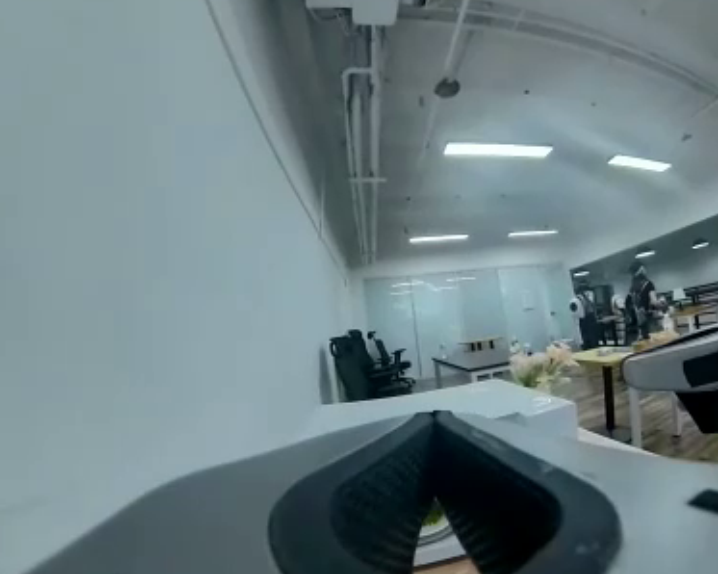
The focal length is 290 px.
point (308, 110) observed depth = 2.41 meters
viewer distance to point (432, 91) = 2.66 meters
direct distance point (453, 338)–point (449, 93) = 3.77 meters
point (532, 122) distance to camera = 2.90 meters
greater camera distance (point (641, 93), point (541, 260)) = Point (541, 260)
